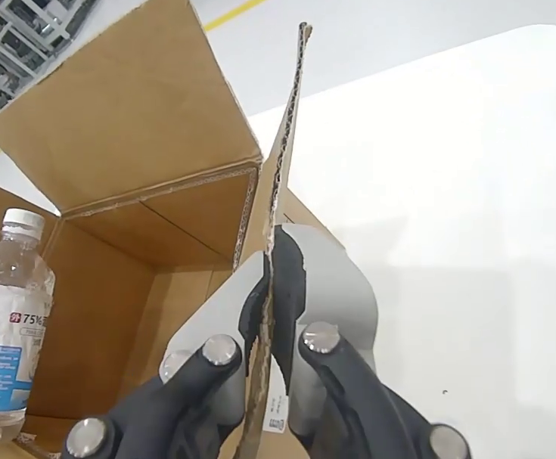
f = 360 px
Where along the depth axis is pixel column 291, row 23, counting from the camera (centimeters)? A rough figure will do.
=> 188 centimeters from the camera.
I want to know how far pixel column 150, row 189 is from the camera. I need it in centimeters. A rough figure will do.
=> That's 35 centimeters.
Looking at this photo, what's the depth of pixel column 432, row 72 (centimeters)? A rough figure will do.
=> Around 43 centimeters.
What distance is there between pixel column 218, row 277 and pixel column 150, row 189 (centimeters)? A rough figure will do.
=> About 16 centimeters, straight-line.
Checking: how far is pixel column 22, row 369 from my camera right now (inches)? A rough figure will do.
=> 11 inches, roughly.
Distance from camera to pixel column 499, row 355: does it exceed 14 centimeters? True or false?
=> True.
